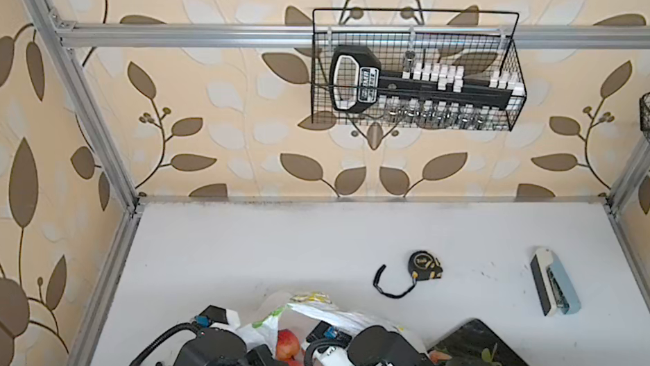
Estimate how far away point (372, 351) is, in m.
0.586
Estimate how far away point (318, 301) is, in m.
0.709
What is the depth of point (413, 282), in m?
1.071
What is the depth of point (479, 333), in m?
0.992
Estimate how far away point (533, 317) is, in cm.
102.3
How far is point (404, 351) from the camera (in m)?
0.582
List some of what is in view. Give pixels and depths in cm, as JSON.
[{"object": "grey blue stapler", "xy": [550, 280], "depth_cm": 104.2}]
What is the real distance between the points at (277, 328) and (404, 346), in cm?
17.3
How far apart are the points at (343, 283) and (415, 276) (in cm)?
15.2
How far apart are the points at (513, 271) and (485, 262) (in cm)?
6.2
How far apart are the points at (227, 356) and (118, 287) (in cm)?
66.9
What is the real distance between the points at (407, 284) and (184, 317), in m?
0.548
